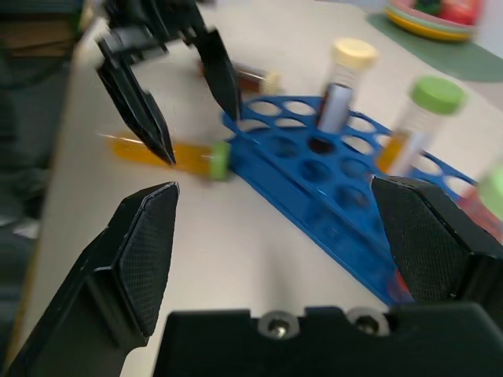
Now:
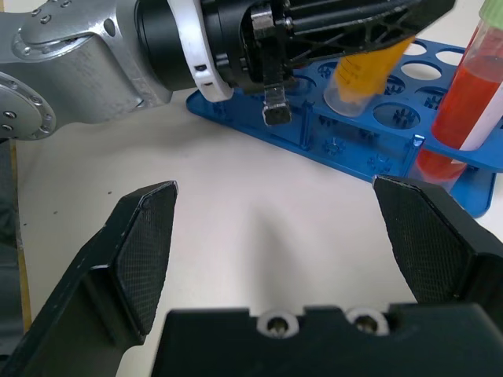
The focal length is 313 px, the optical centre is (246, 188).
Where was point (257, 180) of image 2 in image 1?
[255, 243]
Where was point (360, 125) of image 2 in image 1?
[358, 228]
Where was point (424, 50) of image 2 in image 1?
[442, 170]
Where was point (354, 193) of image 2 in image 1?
[337, 284]
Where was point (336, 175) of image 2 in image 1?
[326, 261]
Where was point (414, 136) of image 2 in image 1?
hidden
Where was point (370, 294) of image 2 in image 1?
out of view
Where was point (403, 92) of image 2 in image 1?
hidden
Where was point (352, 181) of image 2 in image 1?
[339, 271]
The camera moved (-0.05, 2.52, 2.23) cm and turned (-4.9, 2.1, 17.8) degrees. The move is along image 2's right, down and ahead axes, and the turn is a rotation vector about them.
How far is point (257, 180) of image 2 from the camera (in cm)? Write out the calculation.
Same point in image 1: (255, 243)
Lens distortion: small
Corrected for the turn = (255, 243) rotated by (4.9, -2.1, -17.8) degrees = (256, 213)
Shift in y = 213 - 180 = 33 px
Pixels from centre = 213 - 188 = 25 px
Depth = (focal length × move down - pixels from centre × move ahead) / shift = (313 × 2.52 - 25 × 2.23) / 33 = (788.76 - 55.75) / 33 = 733.01 / 33 = 22.2 cm
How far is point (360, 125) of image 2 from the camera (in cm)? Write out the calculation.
Same point in image 1: (358, 228)
Lens distortion: small
Corrected for the turn = (358, 228) rotated by (4.9, -2.1, -17.8) degrees = (348, 167)
Shift in y = 167 - 125 = 42 px
Pixels from centre = 167 - 188 = -21 px
Depth = (focal length × move down - pixels from centre × move ahead) / shift = (313 × 2.52 - (-21) × 2.23) / 42 = (788.76 - (-46.83)) / 42 = 835.59 / 42 = 19.9 cm
